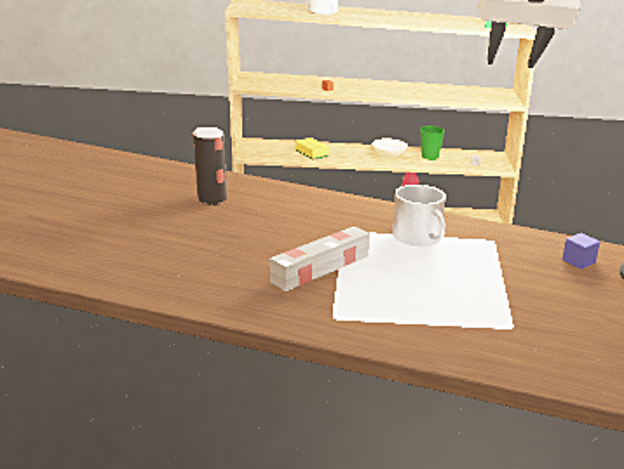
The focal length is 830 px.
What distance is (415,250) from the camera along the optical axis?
1.458 metres

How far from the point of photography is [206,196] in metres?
1.600

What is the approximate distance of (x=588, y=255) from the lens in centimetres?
139.8

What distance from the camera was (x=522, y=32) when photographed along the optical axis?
7.998 ft

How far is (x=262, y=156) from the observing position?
2647mm

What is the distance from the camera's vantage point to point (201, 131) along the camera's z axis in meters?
1.570
